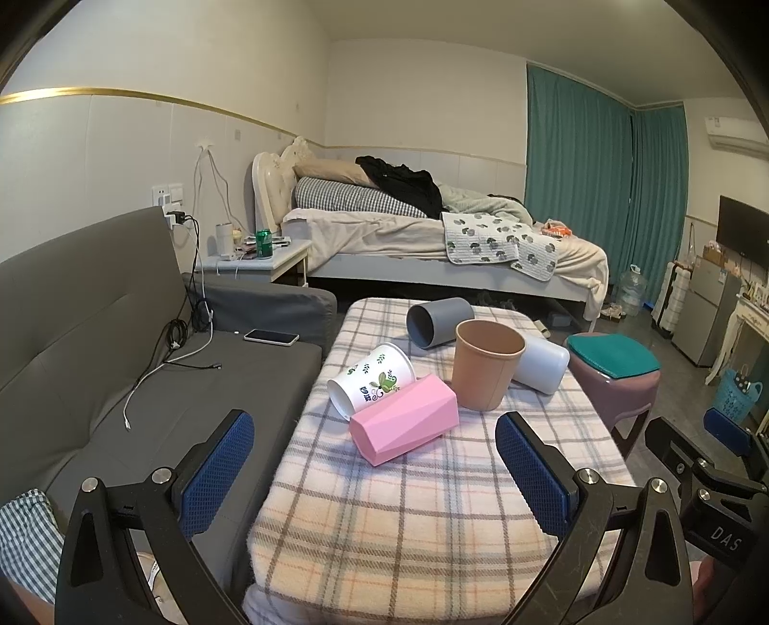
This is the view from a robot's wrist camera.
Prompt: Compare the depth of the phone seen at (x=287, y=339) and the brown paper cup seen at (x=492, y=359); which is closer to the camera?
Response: The brown paper cup.

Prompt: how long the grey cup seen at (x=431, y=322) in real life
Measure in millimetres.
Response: Roughly 115 millimetres.

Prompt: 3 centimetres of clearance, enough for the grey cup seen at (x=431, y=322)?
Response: No.

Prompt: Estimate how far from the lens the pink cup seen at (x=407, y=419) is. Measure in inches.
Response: Roughly 10.2 inches.

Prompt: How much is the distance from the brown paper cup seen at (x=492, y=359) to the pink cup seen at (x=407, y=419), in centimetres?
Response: Roughly 11.8 centimetres.

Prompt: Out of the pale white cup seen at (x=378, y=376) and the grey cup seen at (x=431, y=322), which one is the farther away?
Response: The grey cup.

